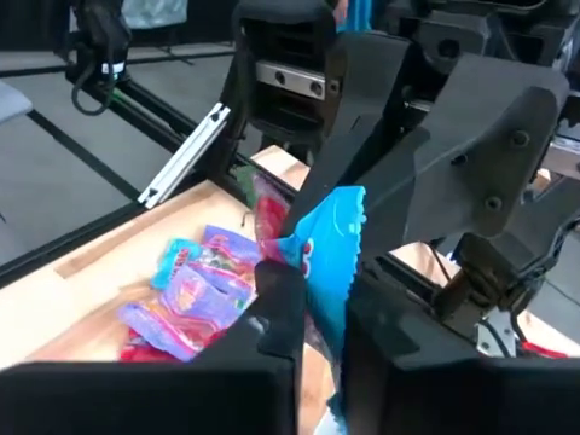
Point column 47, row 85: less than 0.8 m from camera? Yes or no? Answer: No.
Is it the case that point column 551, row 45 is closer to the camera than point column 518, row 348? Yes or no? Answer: Yes.
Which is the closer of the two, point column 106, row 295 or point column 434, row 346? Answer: Point column 434, row 346.
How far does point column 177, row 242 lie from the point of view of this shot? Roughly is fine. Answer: 0.42 m.
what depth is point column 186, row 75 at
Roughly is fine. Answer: 2.70 m.
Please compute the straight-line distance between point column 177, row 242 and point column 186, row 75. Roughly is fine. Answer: 2.57 m.
